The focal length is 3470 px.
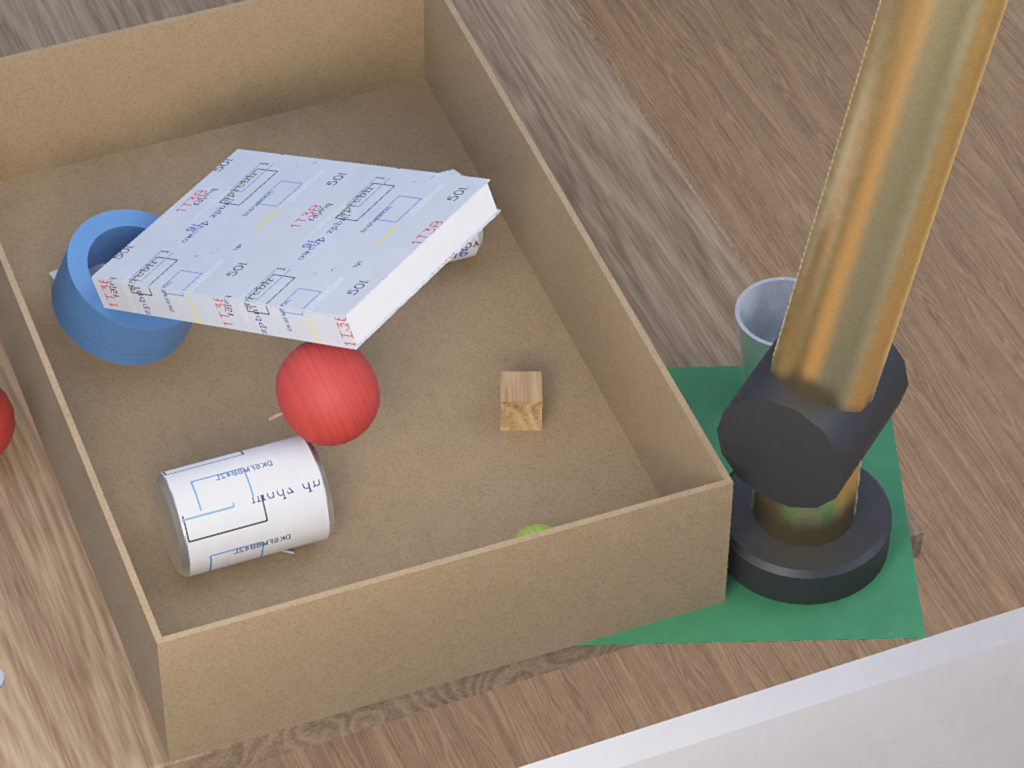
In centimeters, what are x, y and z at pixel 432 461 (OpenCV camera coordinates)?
(-5.7, 5.6, 248.7)

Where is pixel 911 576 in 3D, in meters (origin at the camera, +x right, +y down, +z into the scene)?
(0.278, 0.134, 2.415)

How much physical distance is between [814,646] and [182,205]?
1.254 m

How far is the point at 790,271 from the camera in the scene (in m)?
3.980

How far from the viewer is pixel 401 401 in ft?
8.299

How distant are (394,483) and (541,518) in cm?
11.0

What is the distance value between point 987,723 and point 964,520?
1759 mm

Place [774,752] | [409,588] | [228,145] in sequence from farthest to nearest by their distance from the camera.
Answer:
[228,145], [409,588], [774,752]

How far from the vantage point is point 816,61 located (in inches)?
167.11

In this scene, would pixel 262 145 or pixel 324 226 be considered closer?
pixel 324 226

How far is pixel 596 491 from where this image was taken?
8.094 feet

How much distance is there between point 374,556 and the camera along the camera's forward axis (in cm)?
242.2

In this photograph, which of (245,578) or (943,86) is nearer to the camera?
(943,86)

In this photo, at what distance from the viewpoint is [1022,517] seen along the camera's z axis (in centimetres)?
371.0

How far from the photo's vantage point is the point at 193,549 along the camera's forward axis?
2.358 m

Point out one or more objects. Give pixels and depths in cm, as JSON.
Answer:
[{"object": "block", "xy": [520, 401], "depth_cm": 248.8}]

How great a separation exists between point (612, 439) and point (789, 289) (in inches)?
6.68

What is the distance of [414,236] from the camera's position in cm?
238.5
